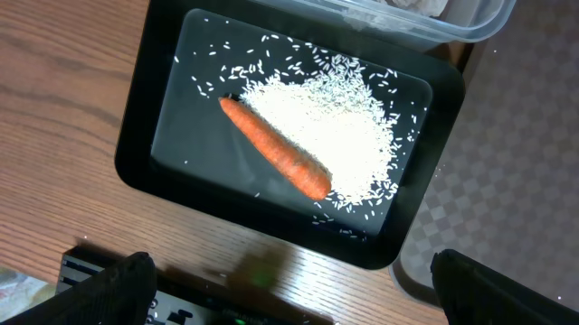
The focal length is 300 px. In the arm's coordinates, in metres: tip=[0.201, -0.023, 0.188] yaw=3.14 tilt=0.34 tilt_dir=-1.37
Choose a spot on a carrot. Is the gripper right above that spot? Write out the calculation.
Carrot: pixel (298, 168)
Where the gripper would land: (304, 177)
Gap right in the picture ~ -0.005 m
Gap up in the picture ~ 0.008 m
Picture right, in the arm's axes = (cos(yaw), sin(yaw)) = (cos(3.14), sin(3.14)) = (-1.000, 0.002)
Picture up, in the arm's axes = (-sin(yaw), cos(yaw)) = (-0.002, -1.000)
Move = gap right * picture right + gap up * picture up = -0.005 * (-1.000, 0.002) + 0.008 * (-0.002, -1.000) = (0.005, -0.008) m
New position = tip + move = (0.201, -0.023) + (0.005, -0.008) = (0.206, -0.031) m
Length of the move = sqrt(0.005**2 + (-0.008)**2) = 0.009 m
Lined up (within 0.02 m)? 0.009 < 0.02, so yes
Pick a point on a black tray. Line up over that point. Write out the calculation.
Black tray: pixel (177, 131)
Where the gripper would land: (304, 177)
Gap right in the picture ~ -0.129 m
Gap up in the picture ~ 0.040 m
Picture right, in the arm's axes = (cos(yaw), sin(yaw)) = (cos(3.14), sin(3.14)) = (-1.000, 0.002)
Picture up, in the arm's axes = (-sin(yaw), cos(yaw)) = (-0.002, -1.000)
Move = gap right * picture right + gap up * picture up = -0.129 * (-1.000, 0.002) + 0.040 * (-0.002, -1.000) = (0.129, -0.040) m
New position = tip + move = (0.201, -0.023) + (0.129, -0.040) = (0.330, -0.063) m
Length of the move = sqrt(0.129**2 + (-0.040)**2) = 0.135 m
Lined up before the move (within 0.02 m)? 0.135 >= 0.02, so no
